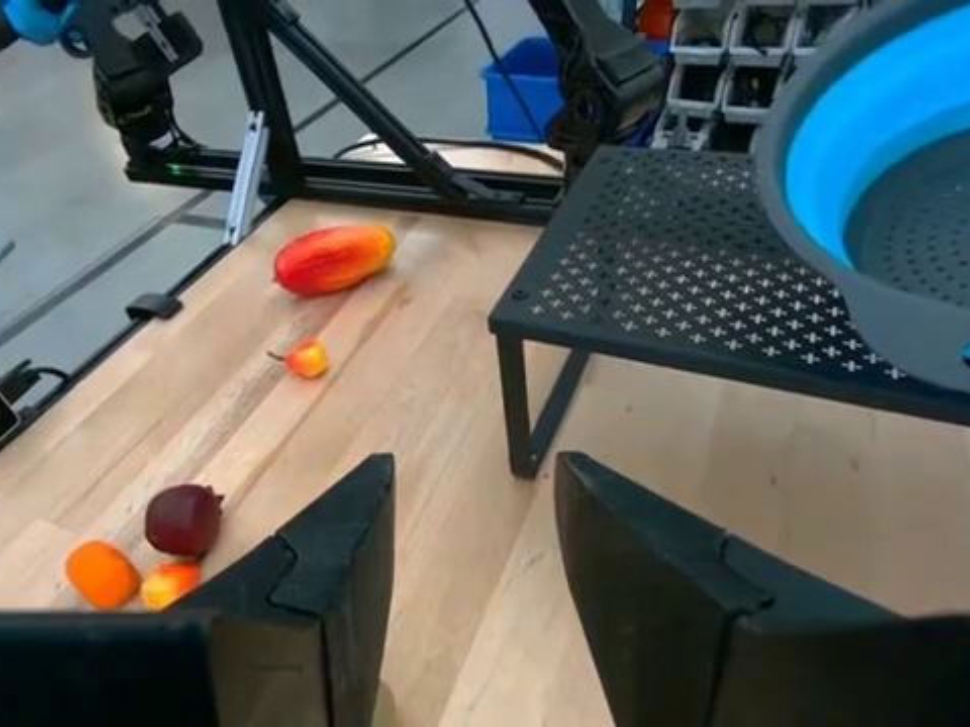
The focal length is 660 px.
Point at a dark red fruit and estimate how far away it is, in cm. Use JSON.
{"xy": [184, 511], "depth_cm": 42.6}
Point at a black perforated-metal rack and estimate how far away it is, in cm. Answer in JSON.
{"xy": [663, 281], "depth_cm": 37.6}
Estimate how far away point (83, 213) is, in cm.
305.0
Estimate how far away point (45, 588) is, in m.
0.442
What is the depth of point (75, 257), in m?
2.771
